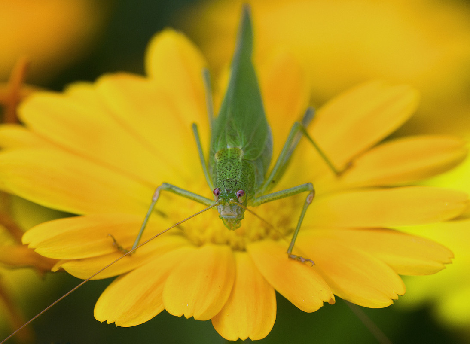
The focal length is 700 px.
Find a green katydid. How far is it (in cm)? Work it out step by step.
Position in the image: (242, 147)
Edge pixels: (236, 228), (248, 8)
Span in pixels = √((248 − 236)² + (228 − 8)²) = 220 px
True span ≈ 3.0 cm
Depth = focal length × true span / span in pixels = 700 × 3.0 / 220 = 9.5 cm
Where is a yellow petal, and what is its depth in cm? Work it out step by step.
Position in the image: (89, 234)
Edge pixels: (24, 241), (165, 226)
Span in pixels = √((165 − 24)² + (241 − 226)²) = 142 px
True span ≈ 1.7 cm
Depth = focal length × true span / span in pixels = 700 × 1.7 / 142 = 8.4 cm
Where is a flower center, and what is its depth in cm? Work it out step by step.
Position in the image: (249, 229)
Edge pixels: (185, 234), (297, 217)
Span in pixels = √((297 − 185)² + (234 − 217)²) = 113 px
True span ≈ 1.5 cm
Depth = focal length × true span / span in pixels = 700 × 1.5 / 113 = 9.3 cm
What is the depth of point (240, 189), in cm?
9.0
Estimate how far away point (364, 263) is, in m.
0.08
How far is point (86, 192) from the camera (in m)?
0.09
